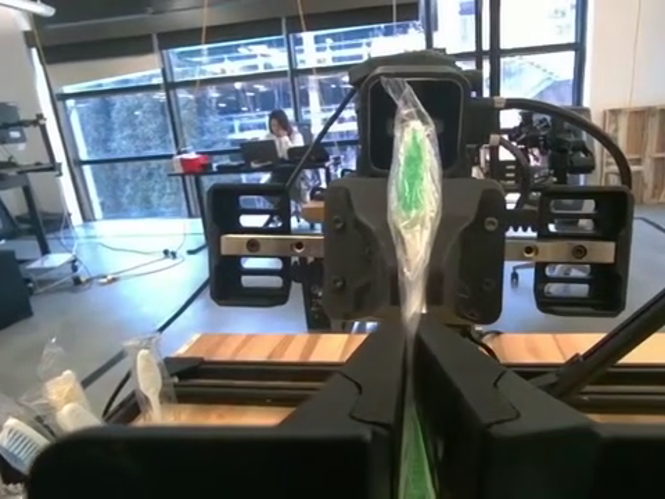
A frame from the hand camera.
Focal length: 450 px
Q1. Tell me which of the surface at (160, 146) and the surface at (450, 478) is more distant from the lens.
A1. the surface at (160, 146)

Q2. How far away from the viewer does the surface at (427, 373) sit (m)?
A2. about 0.08 meters

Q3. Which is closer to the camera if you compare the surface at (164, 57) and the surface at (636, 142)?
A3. the surface at (636, 142)

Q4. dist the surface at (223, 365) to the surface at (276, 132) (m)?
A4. about 3.70 meters

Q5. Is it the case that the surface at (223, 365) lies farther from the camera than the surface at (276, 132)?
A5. no

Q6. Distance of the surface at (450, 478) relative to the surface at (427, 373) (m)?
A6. about 0.02 meters

